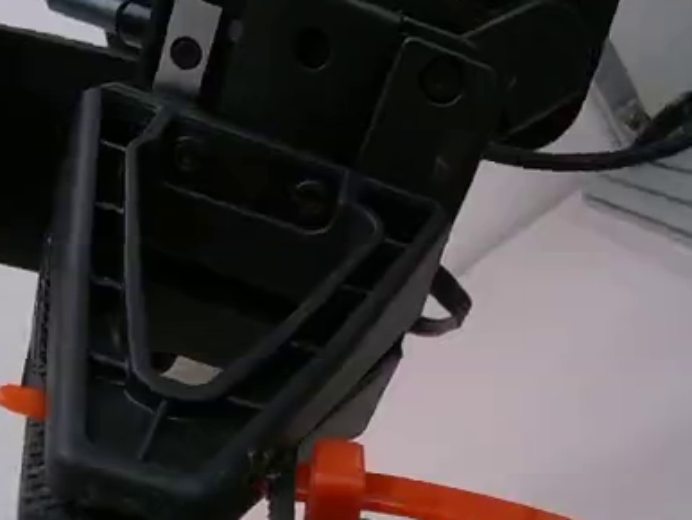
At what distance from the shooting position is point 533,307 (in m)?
0.781

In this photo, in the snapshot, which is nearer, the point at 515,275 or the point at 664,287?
the point at 664,287

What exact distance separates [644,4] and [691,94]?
0.382ft

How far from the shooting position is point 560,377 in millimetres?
651

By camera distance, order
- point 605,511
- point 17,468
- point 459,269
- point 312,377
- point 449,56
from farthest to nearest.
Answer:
1. point 459,269
2. point 17,468
3. point 605,511
4. point 449,56
5. point 312,377

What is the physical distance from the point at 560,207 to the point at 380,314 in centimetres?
88.7

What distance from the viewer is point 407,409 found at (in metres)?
0.767

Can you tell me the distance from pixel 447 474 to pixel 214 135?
0.570 meters

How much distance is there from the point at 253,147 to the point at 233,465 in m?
0.067

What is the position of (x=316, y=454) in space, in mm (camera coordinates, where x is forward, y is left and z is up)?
(82, 4, -23)

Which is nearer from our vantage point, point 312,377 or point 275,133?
point 312,377

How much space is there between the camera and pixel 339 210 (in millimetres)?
121

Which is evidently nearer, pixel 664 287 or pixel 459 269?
pixel 664 287

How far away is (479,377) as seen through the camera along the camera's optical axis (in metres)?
0.733

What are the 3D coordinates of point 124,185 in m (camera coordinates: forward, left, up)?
(0.103, 0.032, 0.011)

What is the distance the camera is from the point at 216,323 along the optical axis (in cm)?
12.2

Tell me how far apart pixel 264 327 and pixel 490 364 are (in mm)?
645

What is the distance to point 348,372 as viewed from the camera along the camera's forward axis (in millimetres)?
96

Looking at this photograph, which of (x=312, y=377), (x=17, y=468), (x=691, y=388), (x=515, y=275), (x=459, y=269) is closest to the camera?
(x=312, y=377)

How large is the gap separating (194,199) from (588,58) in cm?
15.9

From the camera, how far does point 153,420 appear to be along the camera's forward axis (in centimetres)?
6.9

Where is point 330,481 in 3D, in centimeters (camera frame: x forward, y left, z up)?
(7.6, 0.2, -2.5)

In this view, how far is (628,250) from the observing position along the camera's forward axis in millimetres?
754
